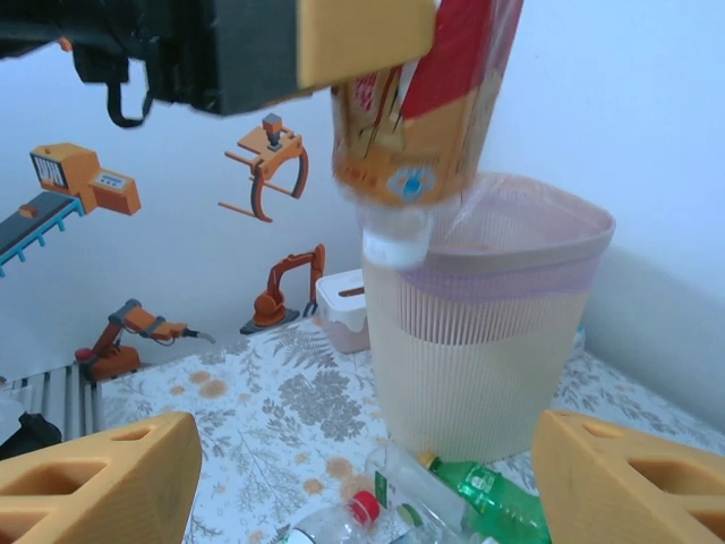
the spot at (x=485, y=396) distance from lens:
479 mm
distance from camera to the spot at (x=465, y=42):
136 mm
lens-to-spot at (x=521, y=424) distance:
529 mm
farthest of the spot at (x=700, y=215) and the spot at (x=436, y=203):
The spot at (x=700, y=215)
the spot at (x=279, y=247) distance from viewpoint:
839 mm
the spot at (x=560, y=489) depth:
82 mm
